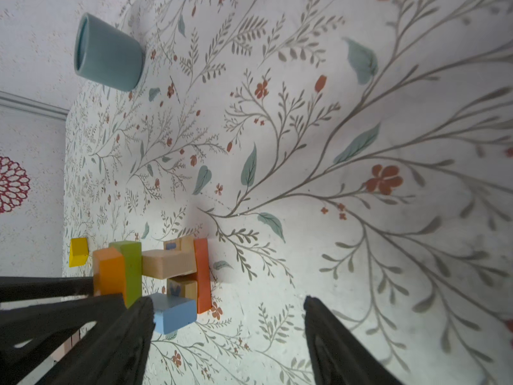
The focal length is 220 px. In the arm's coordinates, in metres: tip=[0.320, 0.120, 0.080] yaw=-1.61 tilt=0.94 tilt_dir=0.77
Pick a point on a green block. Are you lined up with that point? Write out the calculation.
Green block: at (129, 247)
Where the gripper would land if it went straight down: (299, 277)
Error right in the image ≈ -0.100 m
Error up in the image ≈ 0.016 m
Image right, in the arm's axes = (cos(yaw), sin(yaw)) = (cos(-1.61), sin(-1.61)) = (-0.039, -0.999)
Image up, in the arm's axes = (-sin(yaw), cos(yaw)) = (0.999, -0.039)
Move = error right × image right + error up × image up = -0.100 × (-0.039, -0.999) + 0.016 × (0.999, -0.039) = (0.020, 0.099) m
New position = tip + move = (0.320, 0.120) + (0.020, 0.099) = (0.340, 0.219) m
Distance to move = √(0.020² + 0.099²) = 0.101 m
Lined up (within 0.02 m)? 0.101 ≥ 0.02, so no
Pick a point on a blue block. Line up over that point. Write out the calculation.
Blue block: at (174, 309)
Where the gripper would land if it went straight down: (299, 277)
Error right in the image ≈ -0.072 m
Error up in the image ≈ -0.024 m
Image right, in the arm's axes = (cos(yaw), sin(yaw)) = (cos(-1.61), sin(-1.61)) = (-0.039, -0.999)
Image up, in the arm's axes = (-sin(yaw), cos(yaw)) = (0.999, -0.039)
Move = error right × image right + error up × image up = -0.072 × (-0.039, -0.999) + (-0.024) × (0.999, -0.039) = (-0.021, 0.073) m
New position = tip + move = (0.320, 0.120) + (-0.021, 0.073) = (0.299, 0.193) m
Distance to move = √((-0.021)² + 0.073²) = 0.076 m
Lined up already (within 0.02 m)? 0.076 ≥ 0.02, so no
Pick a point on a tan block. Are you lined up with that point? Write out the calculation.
Tan block: at (165, 263)
Where the gripper would land if it went straight down: (299, 277)
Error right in the image ≈ -0.071 m
Error up in the image ≈ 0.007 m
Image right, in the arm's axes = (cos(yaw), sin(yaw)) = (cos(-1.61), sin(-1.61)) = (-0.039, -0.999)
Image up, in the arm's axes = (-sin(yaw), cos(yaw)) = (0.999, -0.039)
Move = error right × image right + error up × image up = -0.071 × (-0.039, -0.999) + 0.007 × (0.999, -0.039) = (0.010, 0.071) m
New position = tip + move = (0.320, 0.120) + (0.010, 0.071) = (0.330, 0.191) m
Distance to move = √(0.010² + 0.071²) = 0.072 m
Lined up (within 0.02 m)? 0.072 ≥ 0.02, so no
